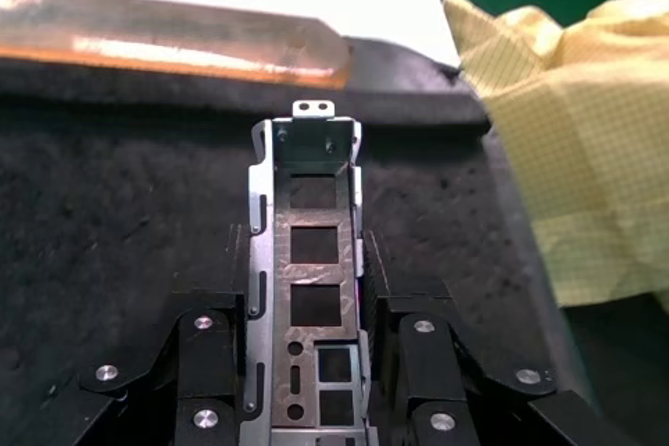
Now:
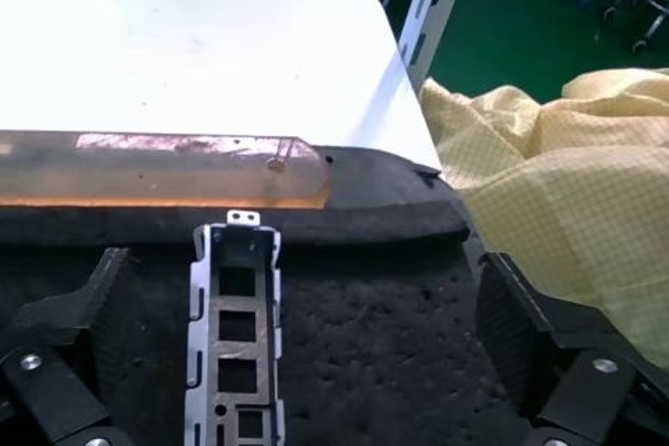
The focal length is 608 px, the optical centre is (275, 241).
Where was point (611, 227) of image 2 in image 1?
[631, 141]
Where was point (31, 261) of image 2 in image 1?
[35, 116]
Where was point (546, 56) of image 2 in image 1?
[561, 7]
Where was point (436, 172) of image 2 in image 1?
[456, 72]
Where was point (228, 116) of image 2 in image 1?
[244, 0]
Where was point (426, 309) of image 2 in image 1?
[443, 197]
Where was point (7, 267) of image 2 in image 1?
[10, 119]
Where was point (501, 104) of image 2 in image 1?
[524, 23]
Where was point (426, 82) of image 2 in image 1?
out of view
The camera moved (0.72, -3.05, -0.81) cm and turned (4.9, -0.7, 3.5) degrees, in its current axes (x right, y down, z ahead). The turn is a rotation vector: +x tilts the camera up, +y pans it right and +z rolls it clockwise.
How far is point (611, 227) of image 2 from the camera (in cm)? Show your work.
In image 1: (631, 141)
Lens distortion: small
Corrected for the turn = (631, 141) rotated by (-4.9, 0.7, -3.5) degrees = (632, 172)
Shift in y = 172 - 227 = -55 px
Pixels from centre = 172 - 241 = -69 px
Depth = (focal length × move down - pixels from centre × move ahead) / shift = (608 × (-3.05) - (-69) × (-0.81)) / (-55) = (-1854.4 - 55.89) / (-55) = -1910.29 / (-55) = 34.7 cm
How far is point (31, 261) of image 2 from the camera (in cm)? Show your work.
In image 1: (35, 116)
Lens distortion: small
Corrected for the turn = (35, 116) rotated by (-4.9, 0.7, -3.5) degrees = (41, 184)
Shift in y = 184 - 261 = -77 px
Pixels from centre = 184 - 241 = -57 px
Depth = (focal length × move down - pixels from centre × move ahead) / shift = (608 × (-3.05) - (-57) × (-0.81)) / (-77) = (-1854.4 - 46.17) / (-77) = -1900.57 / (-77) = 24.7 cm
